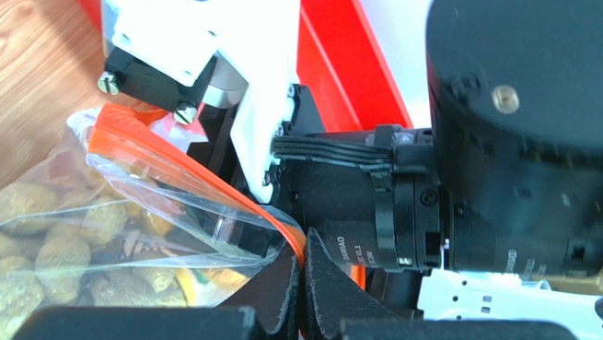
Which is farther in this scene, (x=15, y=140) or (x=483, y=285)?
(x=483, y=285)

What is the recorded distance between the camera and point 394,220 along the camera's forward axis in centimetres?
14.2

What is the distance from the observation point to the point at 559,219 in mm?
103

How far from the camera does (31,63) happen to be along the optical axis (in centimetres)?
33.1

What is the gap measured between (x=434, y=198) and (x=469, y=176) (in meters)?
0.030

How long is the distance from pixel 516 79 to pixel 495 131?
0.041ft

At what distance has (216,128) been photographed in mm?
164

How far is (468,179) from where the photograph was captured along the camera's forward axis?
0.108 meters

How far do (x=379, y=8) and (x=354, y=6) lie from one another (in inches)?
3.18

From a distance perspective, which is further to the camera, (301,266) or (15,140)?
(15,140)

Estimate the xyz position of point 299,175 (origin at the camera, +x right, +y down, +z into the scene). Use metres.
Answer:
(-0.001, 0.002, 0.155)

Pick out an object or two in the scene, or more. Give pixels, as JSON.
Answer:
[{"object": "red-orange zip strip", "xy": [182, 169]}]

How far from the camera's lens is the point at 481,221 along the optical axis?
130mm

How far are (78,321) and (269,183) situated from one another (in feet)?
0.373

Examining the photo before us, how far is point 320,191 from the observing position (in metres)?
0.151

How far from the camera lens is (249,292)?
3.42 inches

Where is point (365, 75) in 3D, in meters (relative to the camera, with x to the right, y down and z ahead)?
(0.086, -0.127, 0.540)
